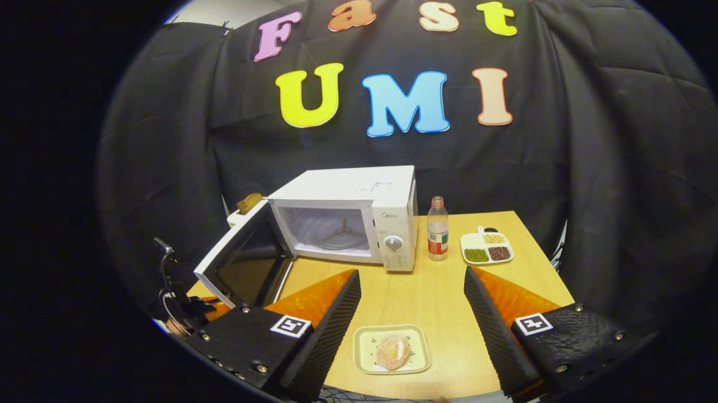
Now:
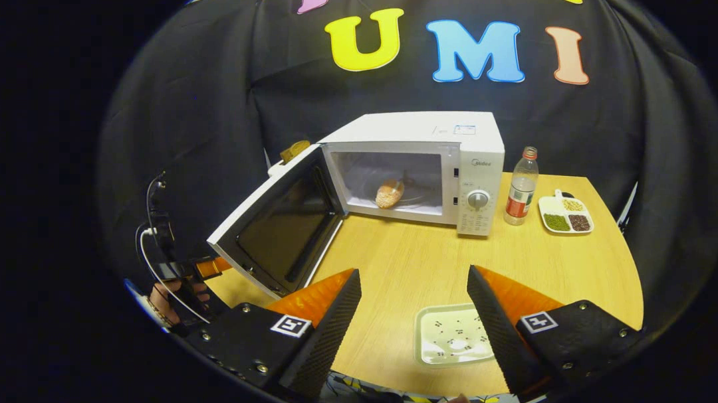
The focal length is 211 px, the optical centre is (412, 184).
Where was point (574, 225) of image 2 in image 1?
[494, 256]
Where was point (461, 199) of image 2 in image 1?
[381, 243]
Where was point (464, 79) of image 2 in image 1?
[394, 133]
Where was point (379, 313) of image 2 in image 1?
hidden
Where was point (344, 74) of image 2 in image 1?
[291, 129]
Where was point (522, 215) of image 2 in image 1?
[442, 252]
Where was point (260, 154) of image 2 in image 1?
[218, 201]
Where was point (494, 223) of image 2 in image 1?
[418, 260]
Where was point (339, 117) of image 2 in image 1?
[287, 169]
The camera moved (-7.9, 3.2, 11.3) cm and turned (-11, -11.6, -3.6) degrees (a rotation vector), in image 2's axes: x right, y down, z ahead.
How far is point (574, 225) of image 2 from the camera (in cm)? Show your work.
Match in image 1: (494, 256)
Lens distortion: too large to triangulate
Depth: about 41.6 cm
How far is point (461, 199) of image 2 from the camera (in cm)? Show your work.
Match in image 1: (381, 243)
Lens distortion: too large to triangulate
Depth: about 41.4 cm
